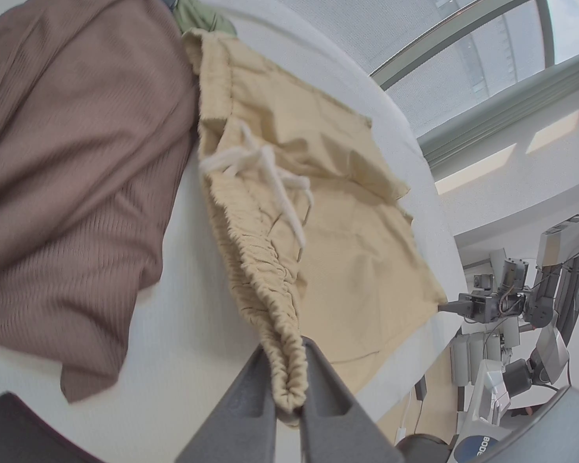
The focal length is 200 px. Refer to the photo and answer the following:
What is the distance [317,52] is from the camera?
0.510 metres

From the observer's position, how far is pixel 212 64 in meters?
0.145

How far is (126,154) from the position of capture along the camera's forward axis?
0.104 m

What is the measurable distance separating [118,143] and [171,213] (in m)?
0.062

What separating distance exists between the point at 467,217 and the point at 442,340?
5.674 feet

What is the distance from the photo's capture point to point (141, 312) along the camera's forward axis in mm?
104

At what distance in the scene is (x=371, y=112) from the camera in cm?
59.8

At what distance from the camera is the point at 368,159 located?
0.281 meters

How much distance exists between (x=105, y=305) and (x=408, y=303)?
37.8 cm

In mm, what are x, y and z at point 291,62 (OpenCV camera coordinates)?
(7, -359, 355)

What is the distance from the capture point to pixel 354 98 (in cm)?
52.8

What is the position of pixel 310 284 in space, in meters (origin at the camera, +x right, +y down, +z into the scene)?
(0.020, 0.050, 0.188)

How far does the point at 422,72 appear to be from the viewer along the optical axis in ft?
3.375

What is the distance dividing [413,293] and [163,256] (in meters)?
0.379

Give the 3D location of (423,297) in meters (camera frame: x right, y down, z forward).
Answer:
(0.261, 0.127, 0.342)

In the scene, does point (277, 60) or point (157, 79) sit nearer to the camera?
point (157, 79)

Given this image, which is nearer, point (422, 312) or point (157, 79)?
point (157, 79)

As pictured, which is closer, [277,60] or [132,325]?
[132,325]

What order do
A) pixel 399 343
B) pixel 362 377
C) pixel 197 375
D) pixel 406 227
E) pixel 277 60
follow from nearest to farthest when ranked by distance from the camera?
pixel 197 375
pixel 362 377
pixel 399 343
pixel 277 60
pixel 406 227

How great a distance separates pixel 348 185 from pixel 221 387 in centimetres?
27.7

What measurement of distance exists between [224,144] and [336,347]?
204 millimetres

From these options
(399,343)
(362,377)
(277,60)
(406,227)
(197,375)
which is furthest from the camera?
(406,227)

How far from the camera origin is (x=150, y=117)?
0.383 feet
